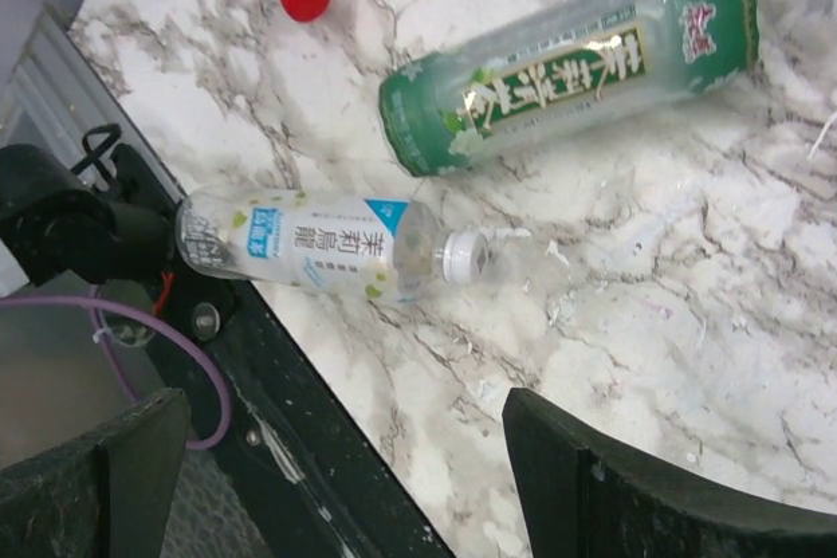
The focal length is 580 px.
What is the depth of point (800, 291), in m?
0.28
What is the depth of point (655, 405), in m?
0.31
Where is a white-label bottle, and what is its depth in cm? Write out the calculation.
Position in the image: (319, 244)
Edges: (328, 291), (336, 193)
Apparent size = √((336 - 328)² + (291 - 193)²) = 98 px
Physical size ≈ 5.9 cm
Depth = focal length · physical size / apparent size = 580 · 5.9 / 98 = 34.9 cm
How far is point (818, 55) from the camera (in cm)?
27.1
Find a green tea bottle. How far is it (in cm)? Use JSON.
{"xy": [568, 79], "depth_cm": 27.4}
